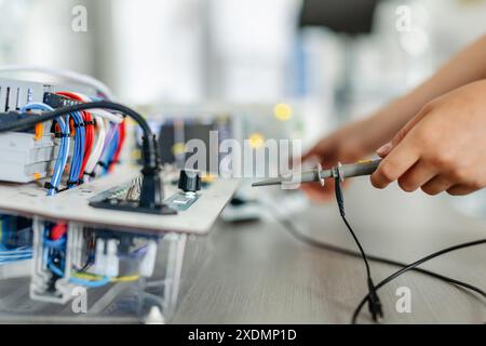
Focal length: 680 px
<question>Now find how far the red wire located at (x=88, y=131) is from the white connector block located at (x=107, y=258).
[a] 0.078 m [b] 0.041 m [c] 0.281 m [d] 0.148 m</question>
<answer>[d] 0.148 m</answer>
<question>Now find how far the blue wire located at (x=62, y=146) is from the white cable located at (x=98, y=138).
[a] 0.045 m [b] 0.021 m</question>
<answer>[a] 0.045 m</answer>
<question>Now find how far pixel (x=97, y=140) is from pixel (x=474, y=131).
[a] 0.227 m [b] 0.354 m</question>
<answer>[b] 0.354 m</answer>
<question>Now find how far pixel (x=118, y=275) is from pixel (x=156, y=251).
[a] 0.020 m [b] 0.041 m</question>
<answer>[b] 0.041 m</answer>
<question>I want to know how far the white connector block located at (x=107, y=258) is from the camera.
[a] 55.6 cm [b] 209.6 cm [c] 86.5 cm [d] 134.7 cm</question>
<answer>[a] 55.6 cm</answer>
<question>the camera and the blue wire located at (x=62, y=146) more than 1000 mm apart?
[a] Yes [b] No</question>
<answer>[b] No</answer>
